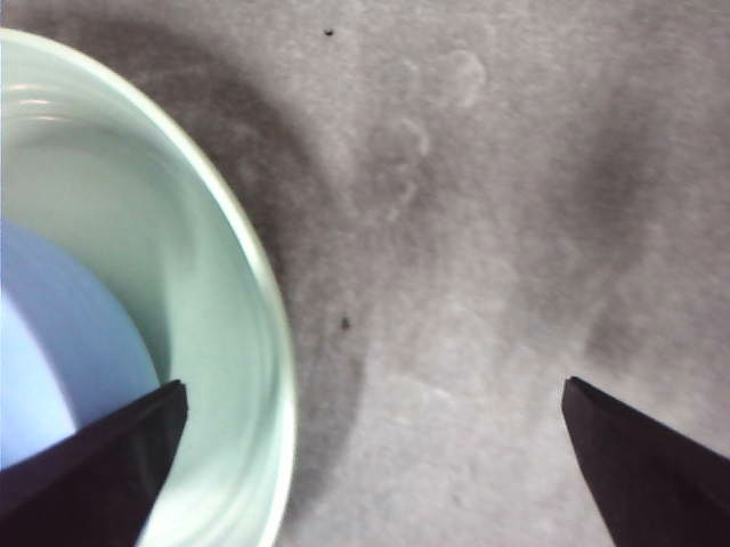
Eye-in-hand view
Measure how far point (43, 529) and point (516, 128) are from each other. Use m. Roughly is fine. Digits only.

0.13

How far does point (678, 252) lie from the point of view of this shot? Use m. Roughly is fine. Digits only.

0.13

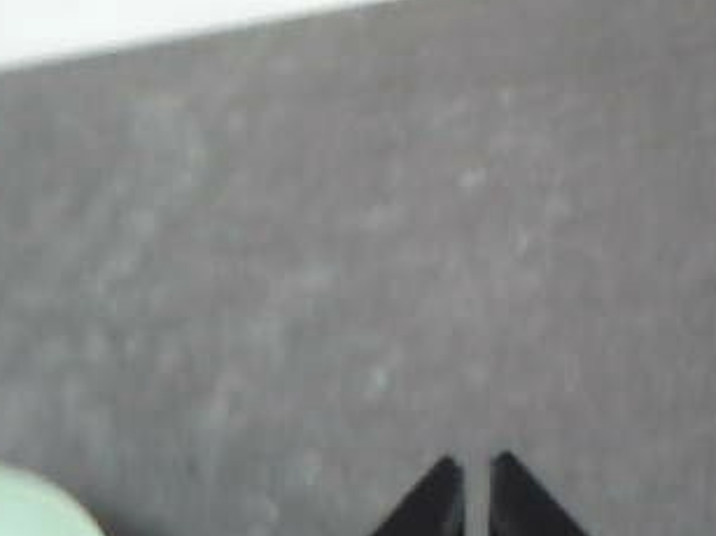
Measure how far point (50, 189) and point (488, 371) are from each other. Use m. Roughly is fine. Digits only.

0.31

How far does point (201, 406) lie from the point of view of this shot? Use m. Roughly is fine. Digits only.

0.38

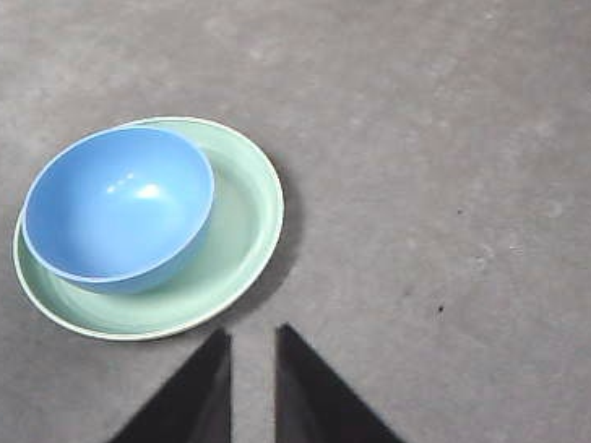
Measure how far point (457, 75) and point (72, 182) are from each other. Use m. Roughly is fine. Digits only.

0.33

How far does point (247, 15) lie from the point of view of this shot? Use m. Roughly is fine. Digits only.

0.70

